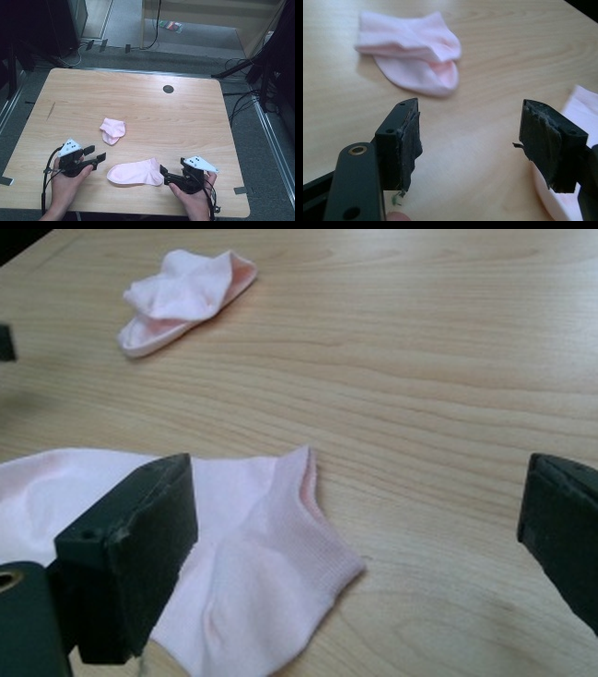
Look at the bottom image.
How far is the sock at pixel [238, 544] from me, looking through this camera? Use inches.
Approximately 6.3 in
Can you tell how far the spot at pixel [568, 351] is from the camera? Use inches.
Approximately 6.9 in
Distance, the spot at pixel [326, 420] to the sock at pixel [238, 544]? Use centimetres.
Approximately 7.2 cm
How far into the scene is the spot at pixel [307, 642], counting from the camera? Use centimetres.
Approximately 13.6 cm
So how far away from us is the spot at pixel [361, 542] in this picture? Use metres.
Approximately 0.152 m
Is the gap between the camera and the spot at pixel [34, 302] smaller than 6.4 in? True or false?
False
